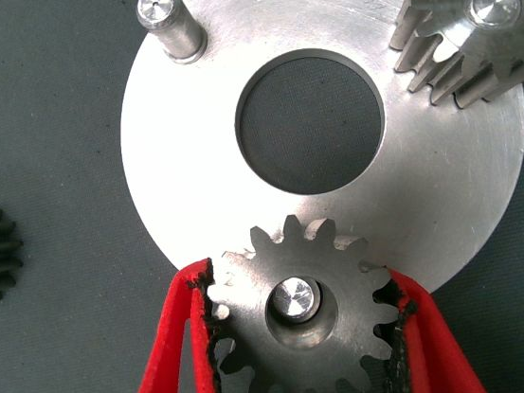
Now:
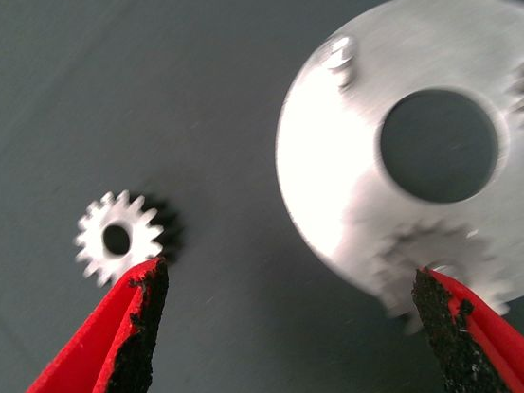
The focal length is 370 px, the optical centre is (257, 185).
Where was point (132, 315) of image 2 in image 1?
on the gripper
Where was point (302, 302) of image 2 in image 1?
hidden
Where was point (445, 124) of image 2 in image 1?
[321, 95]
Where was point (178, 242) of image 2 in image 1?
[17, 259]
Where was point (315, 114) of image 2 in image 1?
[160, 92]
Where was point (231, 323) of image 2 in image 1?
[81, 356]
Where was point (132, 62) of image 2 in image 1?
out of view
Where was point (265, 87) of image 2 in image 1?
[111, 65]
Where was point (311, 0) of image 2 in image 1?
out of view
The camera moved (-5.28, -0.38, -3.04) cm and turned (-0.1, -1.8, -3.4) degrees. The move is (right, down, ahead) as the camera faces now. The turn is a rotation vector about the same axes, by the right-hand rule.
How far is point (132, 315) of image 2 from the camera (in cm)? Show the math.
Match in image 1: it moves with the camera, so can't triangulate
Depth ≈ 7.3 cm
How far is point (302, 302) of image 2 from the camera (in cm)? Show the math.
Match in image 1: hidden, so can't triangulate
Depth ≈ 16.2 cm
